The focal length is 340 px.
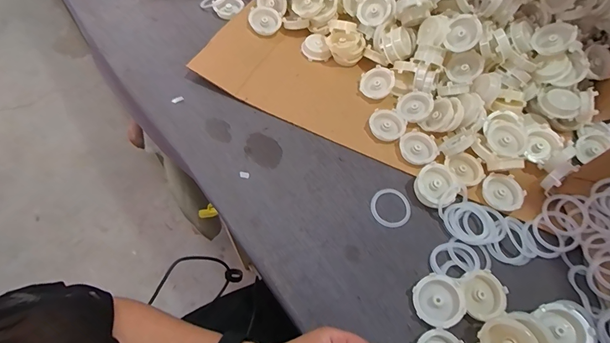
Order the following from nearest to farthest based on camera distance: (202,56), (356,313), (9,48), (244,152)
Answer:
(356,313), (244,152), (202,56), (9,48)

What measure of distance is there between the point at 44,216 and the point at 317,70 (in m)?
1.132

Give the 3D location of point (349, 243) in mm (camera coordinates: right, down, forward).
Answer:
(61, 97, 456)

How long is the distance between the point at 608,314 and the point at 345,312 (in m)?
0.333

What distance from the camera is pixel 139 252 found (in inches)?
46.37

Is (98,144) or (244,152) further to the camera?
(98,144)

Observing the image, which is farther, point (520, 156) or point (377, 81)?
point (377, 81)

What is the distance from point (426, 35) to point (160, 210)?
105.3cm

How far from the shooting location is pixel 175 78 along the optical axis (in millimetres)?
584

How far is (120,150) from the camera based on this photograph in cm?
132.0

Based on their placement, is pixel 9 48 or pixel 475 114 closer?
pixel 475 114

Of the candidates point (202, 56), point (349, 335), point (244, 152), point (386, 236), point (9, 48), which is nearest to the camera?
point (349, 335)

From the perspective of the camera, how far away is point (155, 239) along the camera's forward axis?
47.18 inches

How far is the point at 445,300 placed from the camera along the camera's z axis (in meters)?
0.416

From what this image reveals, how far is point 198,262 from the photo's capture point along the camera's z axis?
1.189m

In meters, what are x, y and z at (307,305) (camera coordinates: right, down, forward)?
(0.003, 0.162, 0.417)

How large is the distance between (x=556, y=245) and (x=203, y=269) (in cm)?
102.9

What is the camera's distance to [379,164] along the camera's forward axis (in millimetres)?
523

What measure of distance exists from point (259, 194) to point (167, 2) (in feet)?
1.582

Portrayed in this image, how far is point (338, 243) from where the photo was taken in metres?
0.457

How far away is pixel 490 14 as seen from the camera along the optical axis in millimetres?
550

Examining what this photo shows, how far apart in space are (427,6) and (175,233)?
1040mm

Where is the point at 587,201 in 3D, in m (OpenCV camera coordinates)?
(0.408, 0.044, 0.483)
